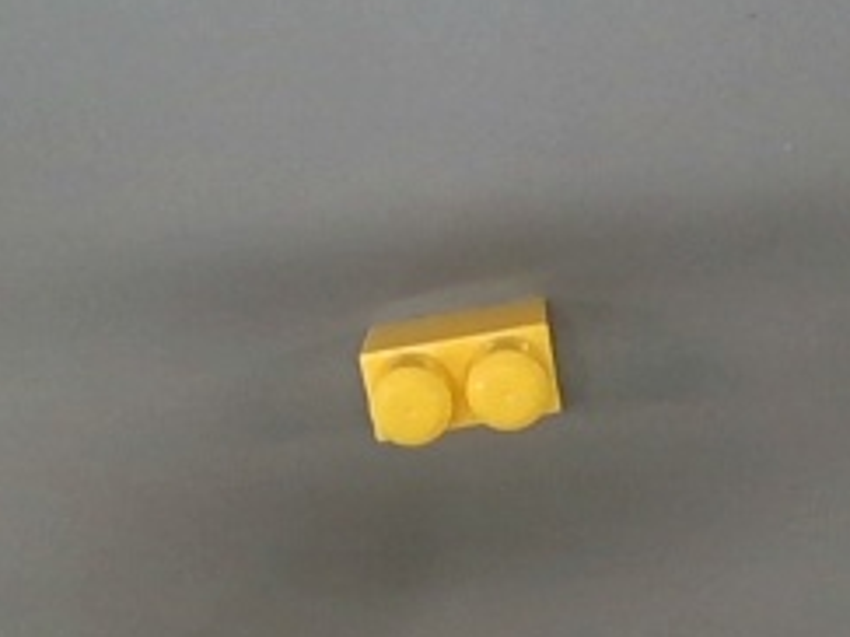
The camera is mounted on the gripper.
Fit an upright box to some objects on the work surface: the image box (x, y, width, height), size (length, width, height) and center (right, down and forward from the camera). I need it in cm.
- yellow toy brick: [360, 298, 203, 150]; [6.1, 3.1, 5.3]; [1.1, 1.6, 45.2] cm

